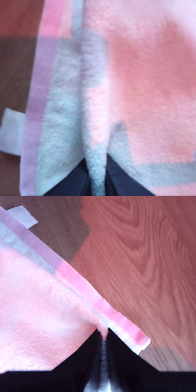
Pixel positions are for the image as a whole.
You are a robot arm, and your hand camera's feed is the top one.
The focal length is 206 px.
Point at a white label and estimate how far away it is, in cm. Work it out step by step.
Location: (10, 132)
Opposite edges: (6, 152), (18, 111)
Size in the image = sqrt((18 - 6)^2 + (152 - 111)^2) = 43 px
Real size ≈ 3.0 cm
Depth = focal length * real size / size in the image = 206 * 3.0 / 43 = 14.4 cm
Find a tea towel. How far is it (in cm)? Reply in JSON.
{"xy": [156, 77], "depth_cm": 15.6}
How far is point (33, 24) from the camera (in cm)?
15.5
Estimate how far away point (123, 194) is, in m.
0.080
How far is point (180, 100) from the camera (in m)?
0.158
